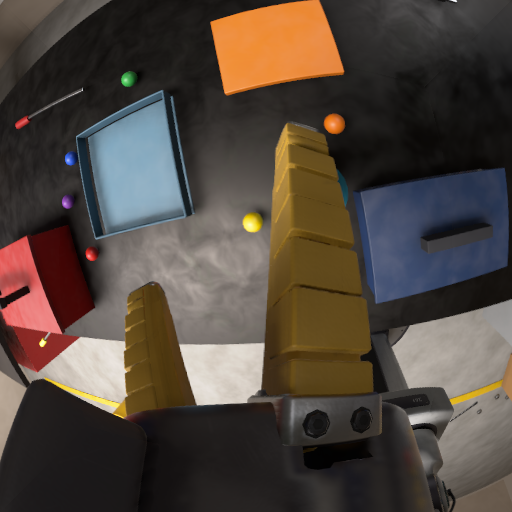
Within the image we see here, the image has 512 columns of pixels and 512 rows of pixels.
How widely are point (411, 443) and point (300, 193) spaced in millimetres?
66

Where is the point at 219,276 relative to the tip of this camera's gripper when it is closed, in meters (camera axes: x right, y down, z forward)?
(-0.065, 0.032, 0.306)

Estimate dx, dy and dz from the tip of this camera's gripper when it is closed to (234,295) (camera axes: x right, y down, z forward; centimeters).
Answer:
(-3.9, 6.7, 31.2)

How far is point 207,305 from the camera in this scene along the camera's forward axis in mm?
471

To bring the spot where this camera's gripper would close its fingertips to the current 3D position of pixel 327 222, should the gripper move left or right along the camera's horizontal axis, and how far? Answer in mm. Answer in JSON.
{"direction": "right", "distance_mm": 18}

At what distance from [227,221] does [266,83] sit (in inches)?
9.07

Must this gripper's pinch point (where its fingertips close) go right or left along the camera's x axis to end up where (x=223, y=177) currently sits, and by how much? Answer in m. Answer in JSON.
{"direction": "left", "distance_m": 0.052}

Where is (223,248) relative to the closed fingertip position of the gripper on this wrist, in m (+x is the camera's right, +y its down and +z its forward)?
(-0.056, -0.018, 0.288)

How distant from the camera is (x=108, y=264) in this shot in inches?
19.32

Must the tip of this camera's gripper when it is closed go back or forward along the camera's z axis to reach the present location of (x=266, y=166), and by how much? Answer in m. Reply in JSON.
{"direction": "forward", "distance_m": 0.234}

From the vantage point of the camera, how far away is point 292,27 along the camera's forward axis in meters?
0.263

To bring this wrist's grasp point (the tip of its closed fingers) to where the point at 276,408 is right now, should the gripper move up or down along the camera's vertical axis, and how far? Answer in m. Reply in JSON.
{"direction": "down", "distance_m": 0.019}

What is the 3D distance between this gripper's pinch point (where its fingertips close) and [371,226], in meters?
0.231

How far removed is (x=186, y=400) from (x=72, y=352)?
284.9 cm

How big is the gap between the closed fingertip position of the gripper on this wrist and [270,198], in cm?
26.8

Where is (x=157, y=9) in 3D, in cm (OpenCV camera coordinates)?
(-20.1, -50.2, 30.2)

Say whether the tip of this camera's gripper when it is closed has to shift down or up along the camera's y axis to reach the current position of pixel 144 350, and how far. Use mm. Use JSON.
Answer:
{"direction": "down", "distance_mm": 36}

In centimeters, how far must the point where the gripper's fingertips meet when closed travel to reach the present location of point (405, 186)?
26.2

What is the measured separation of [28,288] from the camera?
1.326 feet

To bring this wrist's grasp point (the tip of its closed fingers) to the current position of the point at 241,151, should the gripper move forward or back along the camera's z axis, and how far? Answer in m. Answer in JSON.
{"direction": "forward", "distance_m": 0.234}
